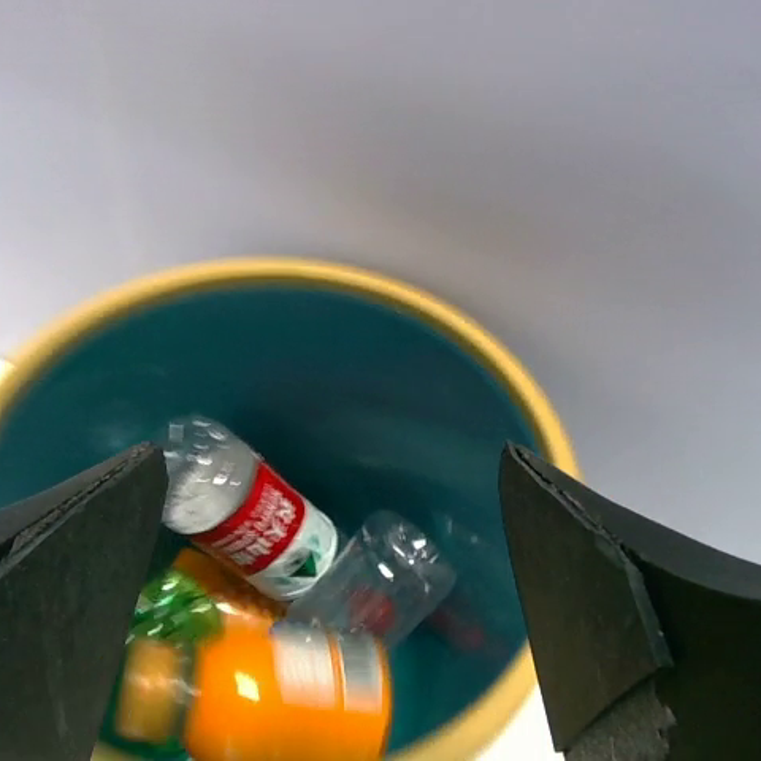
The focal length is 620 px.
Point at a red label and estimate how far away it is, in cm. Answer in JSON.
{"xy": [256, 535], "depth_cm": 34.2}
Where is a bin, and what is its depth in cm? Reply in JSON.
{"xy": [365, 387], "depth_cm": 34.4}
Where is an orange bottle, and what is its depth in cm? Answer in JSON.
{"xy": [284, 693], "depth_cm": 22.0}
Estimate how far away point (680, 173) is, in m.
0.24
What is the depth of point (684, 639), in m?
0.07
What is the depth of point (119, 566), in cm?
11.9
